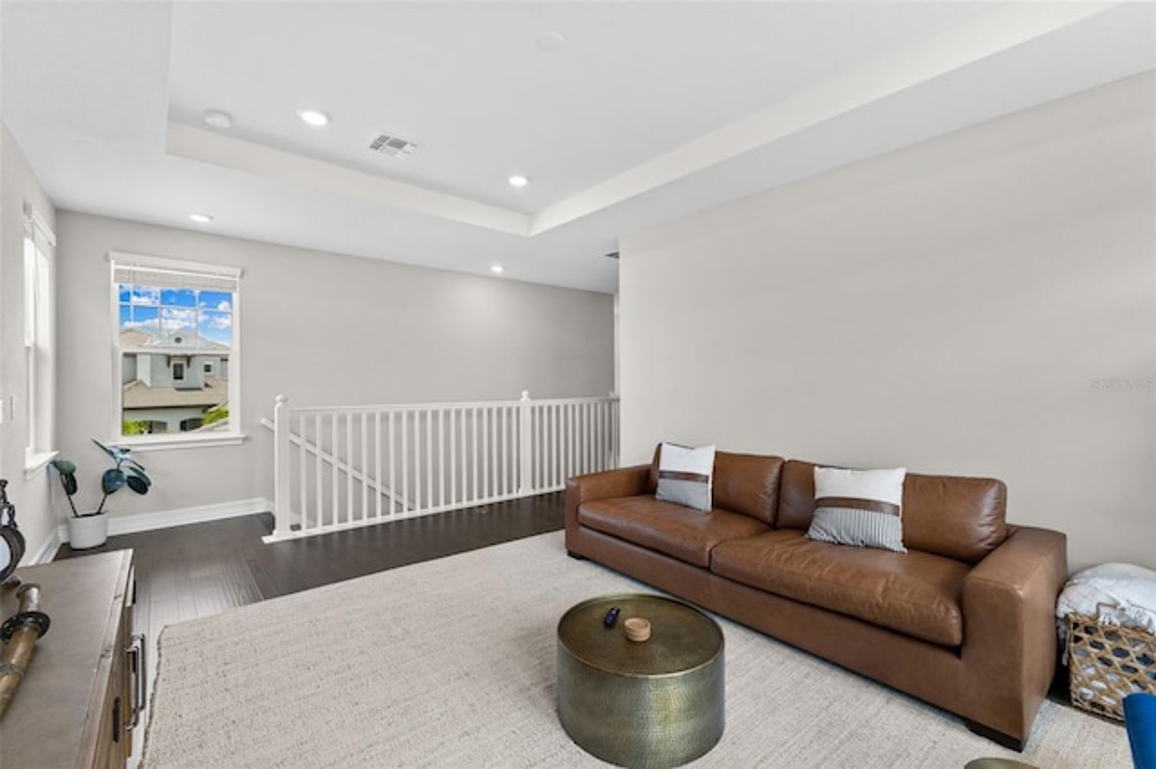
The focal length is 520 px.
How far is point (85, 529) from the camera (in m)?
3.912
